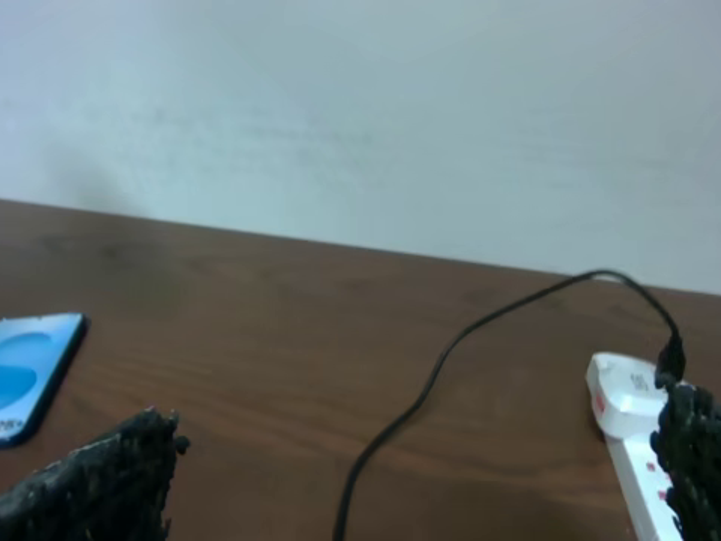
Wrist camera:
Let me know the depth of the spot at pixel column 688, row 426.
0.079 meters
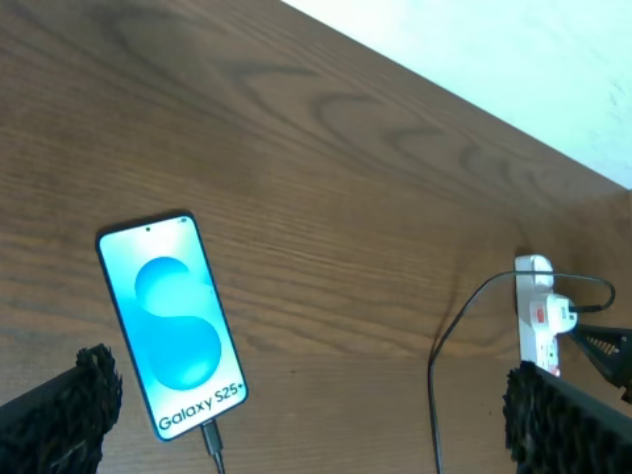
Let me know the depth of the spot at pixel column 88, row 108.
0.316 meters
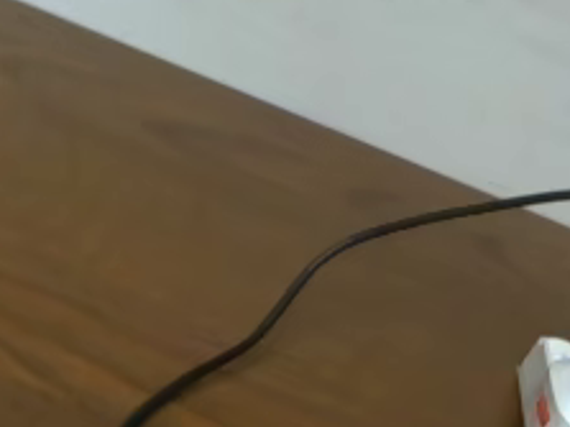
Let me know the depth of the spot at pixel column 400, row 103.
0.600 meters
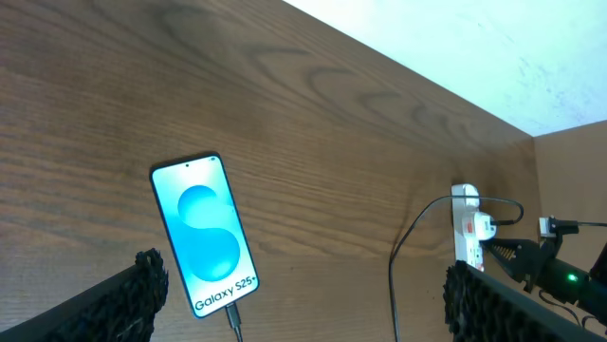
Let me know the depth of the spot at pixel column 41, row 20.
0.275 meters
